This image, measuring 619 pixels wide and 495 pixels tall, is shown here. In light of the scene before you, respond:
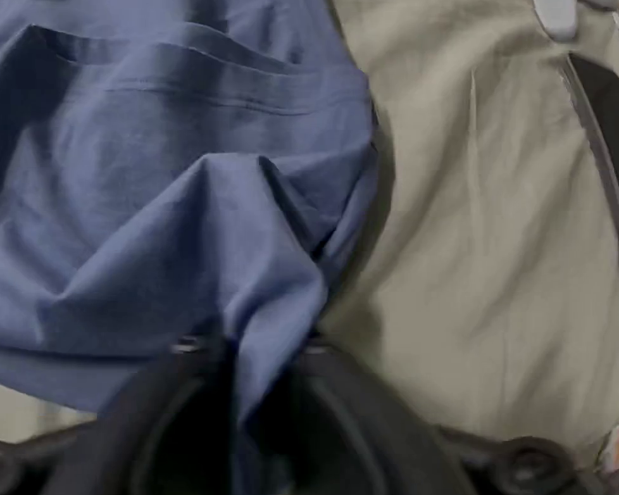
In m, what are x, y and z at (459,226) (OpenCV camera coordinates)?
(0.063, -0.007, 0.146)

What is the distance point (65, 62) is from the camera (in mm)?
128

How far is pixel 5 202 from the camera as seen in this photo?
0.11 meters

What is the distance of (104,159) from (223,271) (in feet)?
0.20

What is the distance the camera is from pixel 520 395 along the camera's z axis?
0.13 m

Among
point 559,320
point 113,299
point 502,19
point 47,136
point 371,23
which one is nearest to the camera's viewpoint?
point 113,299

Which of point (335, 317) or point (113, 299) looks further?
point (335, 317)

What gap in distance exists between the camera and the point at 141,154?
119mm

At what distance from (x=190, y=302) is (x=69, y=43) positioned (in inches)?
5.58

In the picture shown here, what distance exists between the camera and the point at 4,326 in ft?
0.31

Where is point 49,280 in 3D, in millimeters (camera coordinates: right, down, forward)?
(-90, 16, 105)

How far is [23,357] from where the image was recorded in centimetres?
10.0

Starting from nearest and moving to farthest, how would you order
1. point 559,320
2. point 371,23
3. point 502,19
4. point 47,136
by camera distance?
1. point 47,136
2. point 559,320
3. point 371,23
4. point 502,19

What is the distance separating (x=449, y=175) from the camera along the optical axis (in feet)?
0.50

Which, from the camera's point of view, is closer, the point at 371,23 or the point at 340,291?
the point at 340,291

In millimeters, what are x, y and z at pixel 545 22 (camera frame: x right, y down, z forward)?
(200, -164, 212)

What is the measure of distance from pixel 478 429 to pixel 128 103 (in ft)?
0.62

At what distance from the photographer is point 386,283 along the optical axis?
133 millimetres

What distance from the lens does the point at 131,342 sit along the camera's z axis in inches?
4.34

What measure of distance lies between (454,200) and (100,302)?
142mm

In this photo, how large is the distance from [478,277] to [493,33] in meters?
0.17

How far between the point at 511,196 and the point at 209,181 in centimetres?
13.7

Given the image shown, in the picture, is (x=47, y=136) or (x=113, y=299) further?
(x=47, y=136)
